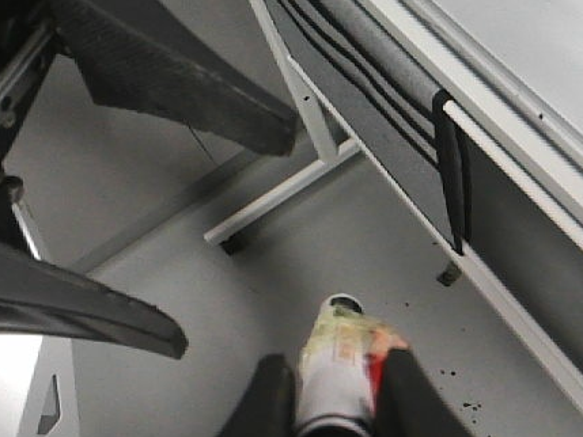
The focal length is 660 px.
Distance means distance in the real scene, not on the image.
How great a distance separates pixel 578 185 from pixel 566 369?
1.112 feet

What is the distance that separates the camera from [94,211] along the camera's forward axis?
128.2 cm

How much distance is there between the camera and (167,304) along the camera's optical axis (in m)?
1.370

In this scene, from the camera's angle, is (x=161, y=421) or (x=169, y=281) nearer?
(x=161, y=421)

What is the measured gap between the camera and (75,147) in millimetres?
1132

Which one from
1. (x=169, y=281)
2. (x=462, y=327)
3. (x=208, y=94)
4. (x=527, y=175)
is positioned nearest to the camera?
(x=208, y=94)

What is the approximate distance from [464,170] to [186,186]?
2.790 feet

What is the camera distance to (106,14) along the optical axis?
170 mm

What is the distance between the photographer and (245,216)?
1314 mm

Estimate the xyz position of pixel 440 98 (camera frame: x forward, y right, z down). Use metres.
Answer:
(0.501, 0.114, -0.092)

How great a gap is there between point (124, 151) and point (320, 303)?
0.455m

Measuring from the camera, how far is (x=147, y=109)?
19.7cm

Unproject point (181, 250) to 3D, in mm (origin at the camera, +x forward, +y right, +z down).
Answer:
(1423, -231, 67)

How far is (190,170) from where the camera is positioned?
1335 mm

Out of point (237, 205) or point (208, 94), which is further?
point (237, 205)

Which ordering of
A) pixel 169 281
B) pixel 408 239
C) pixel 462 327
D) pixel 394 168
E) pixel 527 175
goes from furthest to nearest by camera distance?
1. pixel 169 281
2. pixel 408 239
3. pixel 462 327
4. pixel 394 168
5. pixel 527 175

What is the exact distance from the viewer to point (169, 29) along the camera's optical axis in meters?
0.172

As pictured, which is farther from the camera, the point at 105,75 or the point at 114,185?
the point at 114,185

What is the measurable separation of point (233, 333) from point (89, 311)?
3.837ft

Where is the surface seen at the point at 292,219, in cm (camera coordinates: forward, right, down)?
(138.4, 0.3, 0.1)

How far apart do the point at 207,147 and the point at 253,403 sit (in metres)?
1.235

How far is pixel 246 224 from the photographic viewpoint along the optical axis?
4.362ft

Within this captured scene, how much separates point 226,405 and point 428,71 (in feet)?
2.931
